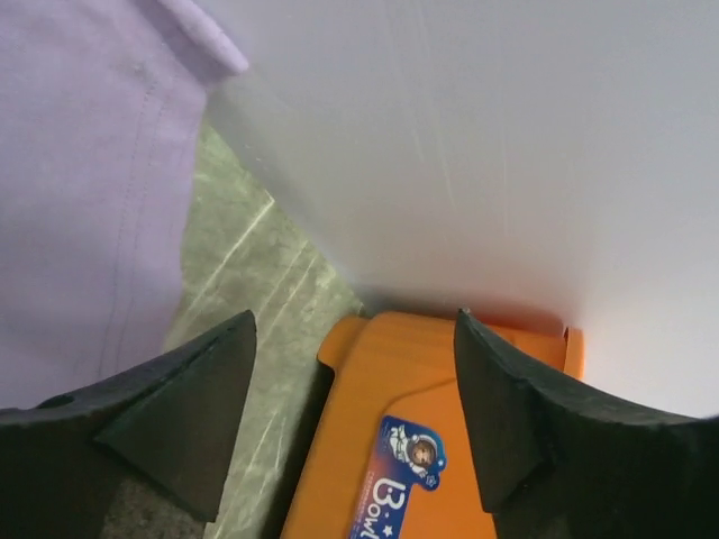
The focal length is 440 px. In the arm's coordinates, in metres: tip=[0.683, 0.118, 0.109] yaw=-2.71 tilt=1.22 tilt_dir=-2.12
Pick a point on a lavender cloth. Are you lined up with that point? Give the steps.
Lavender cloth: pixel (108, 79)
Where the gripper would land if lowered vertically: (169, 284)
Error right in the picture ≈ -0.015 m
Error up in the picture ≈ 0.078 m
Picture right, in the arm's axes = (cos(yaw), sin(yaw)) = (cos(-2.71), sin(-2.71)) = (-0.908, -0.418)
Picture up, in the arm's axes = (-sin(yaw), cos(yaw)) = (0.418, -0.908)
Move = error right × picture right + error up × picture up = -0.015 × (-0.908, -0.418) + 0.078 × (0.418, -0.908) = (0.046, -0.065) m
New position = tip + move = (0.683, 0.118) + (0.046, -0.065) = (0.729, 0.053) m
Distance to move = √(0.046² + (-0.065)²) = 0.080 m
Lined up (within 0.02 m)? 0.080 ≥ 0.02, so no
